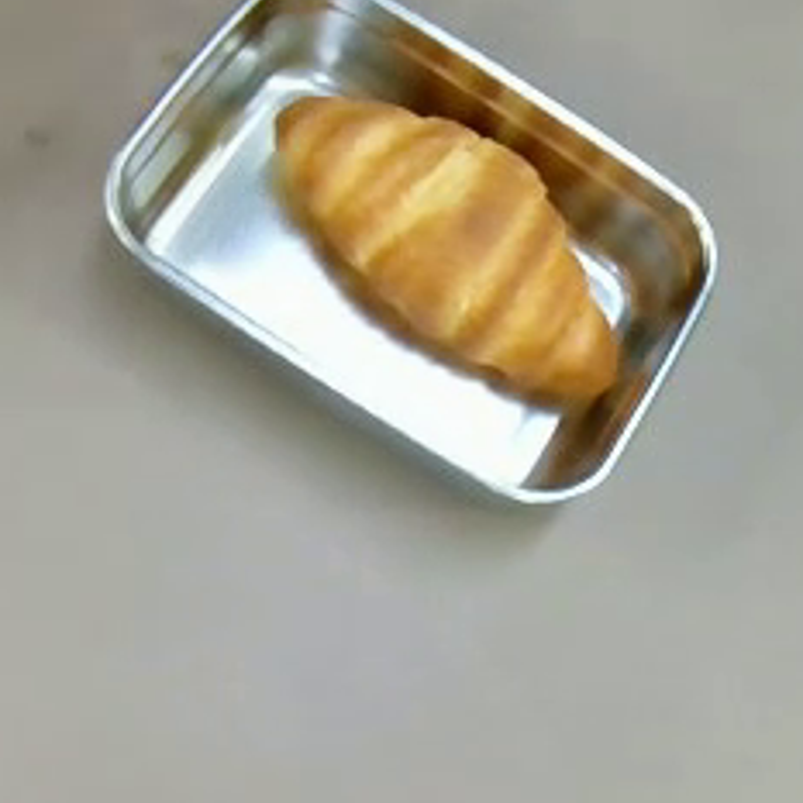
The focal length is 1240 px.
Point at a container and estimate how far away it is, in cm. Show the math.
Position in the image: (194, 208)
Endpoints: (176, 80), (658, 390)
Apparent size = √((658 - 176)² + (390 - 80)²) = 573 px
Physical size ≈ 20.1 cm
Depth = focal length · physical size / apparent size = 1240 · 20.1 / 573 = 43.5 cm
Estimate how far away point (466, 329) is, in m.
0.420
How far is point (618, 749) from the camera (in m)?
0.439
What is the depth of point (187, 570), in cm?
40.5
